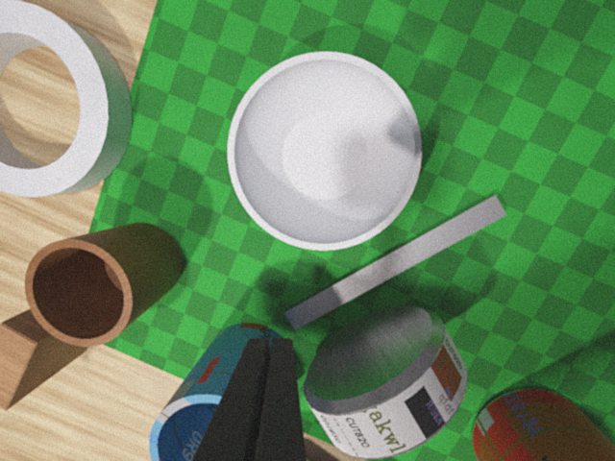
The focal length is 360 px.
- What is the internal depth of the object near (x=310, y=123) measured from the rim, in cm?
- 2.8cm.
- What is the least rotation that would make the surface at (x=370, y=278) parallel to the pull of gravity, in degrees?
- 90°.
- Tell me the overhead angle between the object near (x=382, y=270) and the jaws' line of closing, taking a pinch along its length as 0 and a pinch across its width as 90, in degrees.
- 33°.
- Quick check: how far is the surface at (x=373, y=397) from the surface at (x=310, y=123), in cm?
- 15.3cm.
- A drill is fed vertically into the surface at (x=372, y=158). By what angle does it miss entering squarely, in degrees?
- 31°.
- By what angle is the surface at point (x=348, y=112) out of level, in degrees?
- 31°.
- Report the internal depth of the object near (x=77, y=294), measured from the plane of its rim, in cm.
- 5.5cm.
